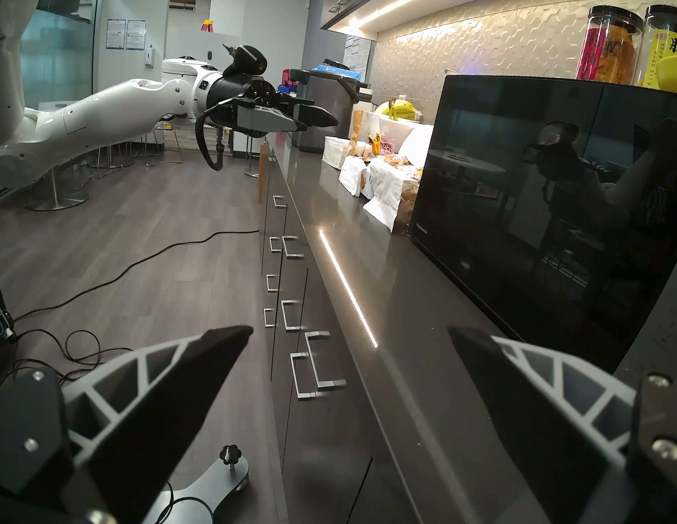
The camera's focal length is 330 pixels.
What's the range from the camera to the surface at (280, 143)? (Unit: feet) 5 ft
Which has the lower depth value, the surface at (403, 152) or the surface at (246, 4)? the surface at (403, 152)
What depth would a depth sensor at the camera report for the surface at (87, 291)? (Unit: feet) 5 ft
Camera-to-surface at (160, 12) range? (Unit: feet) 12 ft
Answer this for the image: the surface at (500, 259) closer to the camera than the surface at (250, 149)? Return a boolean. true
Judging from the image, how far is the surface at (500, 259) from the surface at (403, 152)? (Unit: feet) 2 ft
Not the pixel distance, the real one: how far is the surface at (87, 291) from the surface at (250, 149)? (Unit: feet) 12 ft
